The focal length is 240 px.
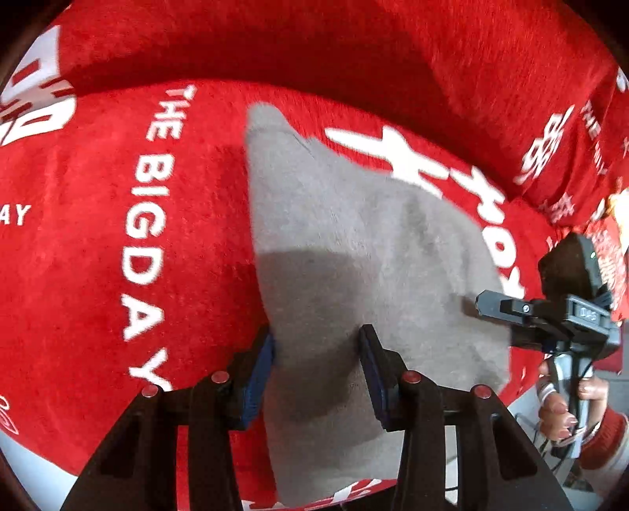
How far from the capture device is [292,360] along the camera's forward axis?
0.13 meters

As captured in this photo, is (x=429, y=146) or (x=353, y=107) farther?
(x=429, y=146)

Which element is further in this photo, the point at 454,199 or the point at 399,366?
the point at 454,199

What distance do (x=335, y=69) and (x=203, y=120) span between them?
145 mm

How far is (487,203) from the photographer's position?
336mm

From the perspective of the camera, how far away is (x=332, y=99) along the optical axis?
24.0 centimetres

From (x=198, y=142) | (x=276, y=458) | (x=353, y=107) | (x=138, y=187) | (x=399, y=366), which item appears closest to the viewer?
(x=399, y=366)

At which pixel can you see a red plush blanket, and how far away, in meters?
[117, 275], 0.148 meters

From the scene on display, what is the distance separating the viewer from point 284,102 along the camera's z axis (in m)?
0.23

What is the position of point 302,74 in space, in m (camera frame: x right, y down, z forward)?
(-0.015, -0.207, 0.199)

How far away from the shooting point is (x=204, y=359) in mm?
161

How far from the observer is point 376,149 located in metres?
0.26

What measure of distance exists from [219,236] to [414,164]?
25.1cm

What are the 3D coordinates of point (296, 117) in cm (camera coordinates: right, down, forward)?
(-2.2, -16.5, 23.1)

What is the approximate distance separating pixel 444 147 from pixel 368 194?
0.23 m

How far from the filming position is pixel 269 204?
14.6 centimetres

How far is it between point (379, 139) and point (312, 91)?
10.1 centimetres

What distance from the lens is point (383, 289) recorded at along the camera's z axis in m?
0.16
